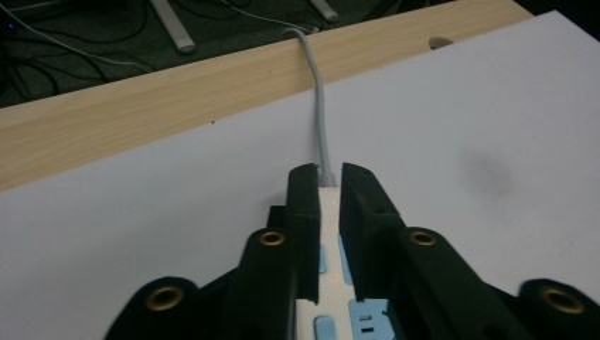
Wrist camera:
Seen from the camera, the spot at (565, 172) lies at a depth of 31.2 cm.
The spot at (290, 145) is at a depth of 26.5 cm.
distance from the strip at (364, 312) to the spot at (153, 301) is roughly 15.0 cm
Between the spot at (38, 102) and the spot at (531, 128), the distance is 48.9 cm.
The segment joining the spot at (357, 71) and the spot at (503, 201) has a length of 20.5 cm.
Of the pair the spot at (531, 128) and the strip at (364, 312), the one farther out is the spot at (531, 128).
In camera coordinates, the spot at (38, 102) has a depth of 26.6 cm.
